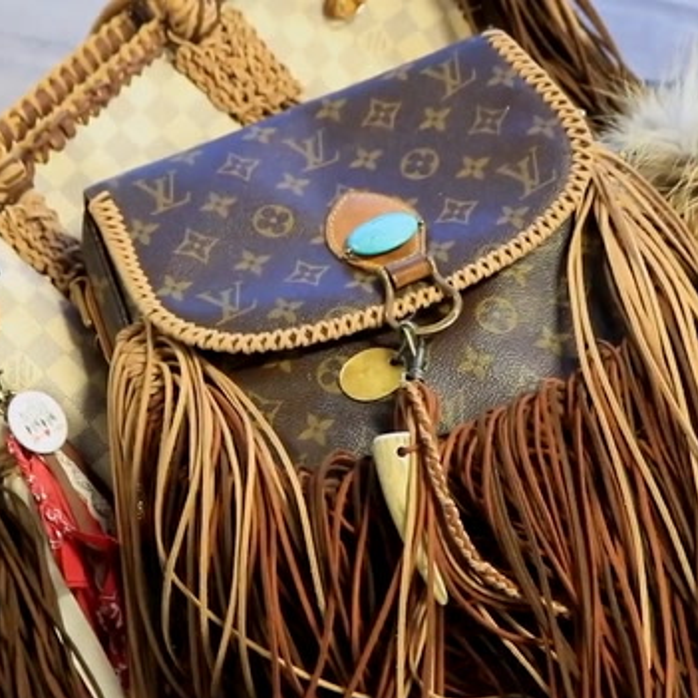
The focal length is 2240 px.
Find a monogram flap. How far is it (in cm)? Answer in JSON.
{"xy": [345, 205], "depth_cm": 100.7}
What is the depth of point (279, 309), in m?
0.979
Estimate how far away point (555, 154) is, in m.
1.020
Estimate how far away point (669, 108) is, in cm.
106.7
